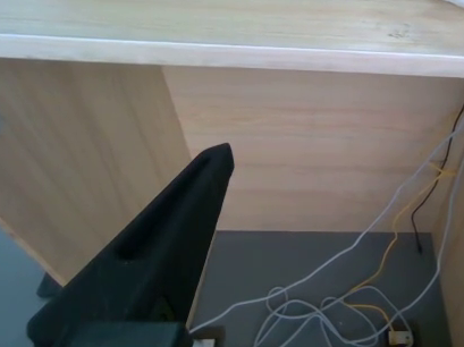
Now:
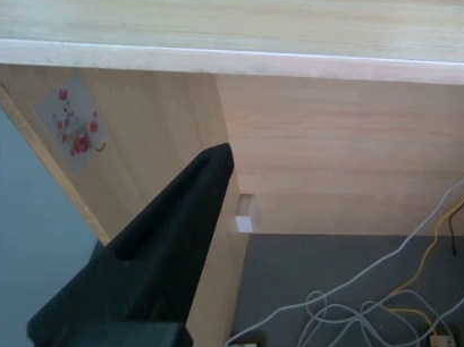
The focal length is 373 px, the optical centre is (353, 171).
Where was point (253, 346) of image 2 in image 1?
[211, 341]
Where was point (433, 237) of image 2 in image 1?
[393, 234]
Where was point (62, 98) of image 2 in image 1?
out of view
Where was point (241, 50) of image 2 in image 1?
[58, 36]
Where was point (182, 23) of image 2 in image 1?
[14, 10]
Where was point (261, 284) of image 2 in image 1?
[222, 279]
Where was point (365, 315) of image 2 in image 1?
[325, 311]
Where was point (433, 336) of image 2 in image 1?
[391, 331]
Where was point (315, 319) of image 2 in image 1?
[275, 314]
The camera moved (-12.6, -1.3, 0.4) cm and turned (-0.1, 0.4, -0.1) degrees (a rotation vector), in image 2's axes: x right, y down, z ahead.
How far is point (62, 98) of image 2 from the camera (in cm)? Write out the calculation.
In image 1: out of view, so can't triangulate
Depth ~ 33.7 cm
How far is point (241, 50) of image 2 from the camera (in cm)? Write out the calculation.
In image 1: (58, 36)
Lens distortion: too large to triangulate
Depth ~ 24.1 cm
